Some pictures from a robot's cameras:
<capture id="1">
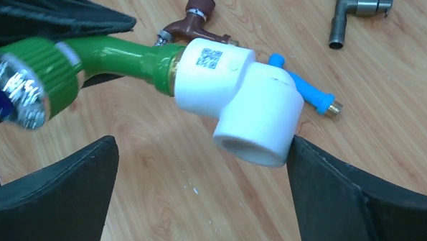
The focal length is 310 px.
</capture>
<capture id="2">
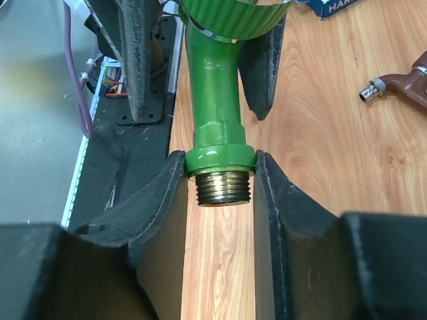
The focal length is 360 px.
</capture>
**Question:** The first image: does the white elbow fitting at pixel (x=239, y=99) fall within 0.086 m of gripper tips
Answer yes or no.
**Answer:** Yes.

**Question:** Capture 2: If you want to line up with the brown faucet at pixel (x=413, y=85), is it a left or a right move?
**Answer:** Should be right.

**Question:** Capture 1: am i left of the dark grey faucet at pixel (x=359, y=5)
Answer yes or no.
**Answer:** Yes.

